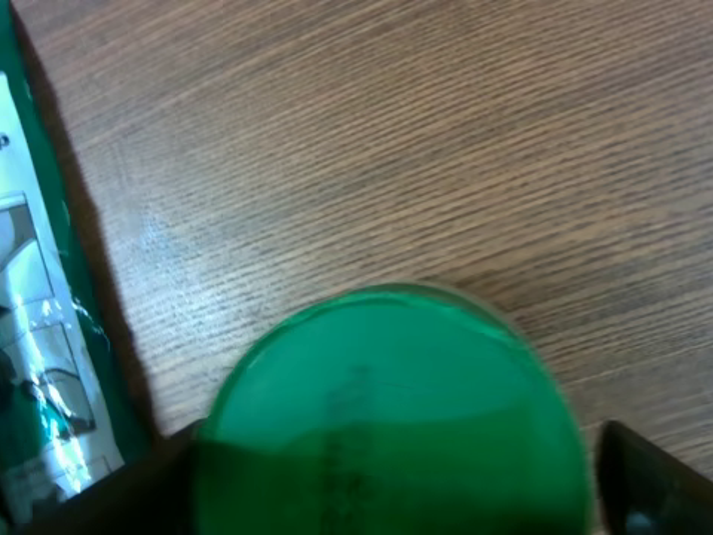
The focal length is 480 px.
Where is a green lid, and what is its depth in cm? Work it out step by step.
Position in the image: (388, 428)
Endpoints: (213, 410), (566, 410)
Size in pixels = 566 − 213 = 353 px
Real size ≈ 5.9 cm
Distance from the camera = focal length × real size / size in pixels = 480 × 5.9 / 353 = 8.0 cm
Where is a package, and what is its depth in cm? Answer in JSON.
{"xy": [67, 433], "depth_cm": 15.4}
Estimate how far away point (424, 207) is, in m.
0.162
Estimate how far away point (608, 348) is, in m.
0.154
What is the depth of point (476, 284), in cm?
16.0
